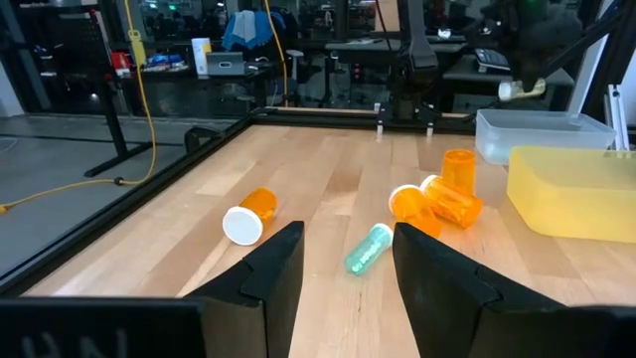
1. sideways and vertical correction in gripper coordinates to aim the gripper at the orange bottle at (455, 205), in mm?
151 mm right, then 102 mm down.
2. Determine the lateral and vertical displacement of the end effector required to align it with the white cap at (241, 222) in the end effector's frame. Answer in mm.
98 mm left, then 107 mm down.
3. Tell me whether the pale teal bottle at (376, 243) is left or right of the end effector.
Right.
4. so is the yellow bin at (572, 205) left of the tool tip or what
No.
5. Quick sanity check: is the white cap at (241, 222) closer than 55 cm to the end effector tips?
Yes.
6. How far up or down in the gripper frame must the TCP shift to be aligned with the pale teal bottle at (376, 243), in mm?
117 mm down.
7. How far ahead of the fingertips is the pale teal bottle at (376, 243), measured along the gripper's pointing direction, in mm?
195 mm.
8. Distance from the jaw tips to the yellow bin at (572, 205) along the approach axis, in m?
0.220 m.
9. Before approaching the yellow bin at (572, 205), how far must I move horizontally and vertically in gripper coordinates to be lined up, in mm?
262 mm right, then 86 mm down.
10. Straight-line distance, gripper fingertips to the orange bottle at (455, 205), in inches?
12.4 in.
